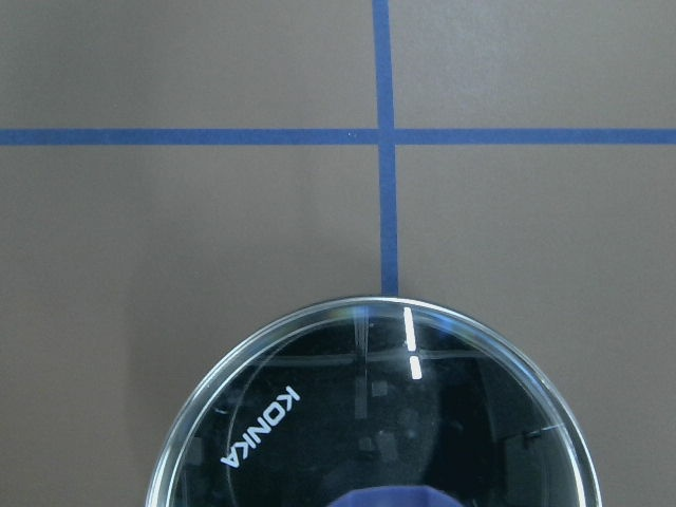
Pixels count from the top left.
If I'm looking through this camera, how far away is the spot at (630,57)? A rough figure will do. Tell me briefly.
About 31 cm.

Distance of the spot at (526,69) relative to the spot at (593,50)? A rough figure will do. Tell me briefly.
Close to 5 cm.

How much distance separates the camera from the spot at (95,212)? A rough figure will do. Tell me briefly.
29 cm or so.

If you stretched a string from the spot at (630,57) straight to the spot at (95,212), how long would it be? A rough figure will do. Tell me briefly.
Looks like 34 cm.

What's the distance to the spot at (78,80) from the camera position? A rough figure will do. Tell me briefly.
Roughly 29 cm from the viewpoint.

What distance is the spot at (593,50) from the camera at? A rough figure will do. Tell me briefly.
31 cm, roughly.

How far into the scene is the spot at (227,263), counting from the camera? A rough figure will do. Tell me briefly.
29 cm from the camera.

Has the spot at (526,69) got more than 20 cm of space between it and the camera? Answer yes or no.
yes

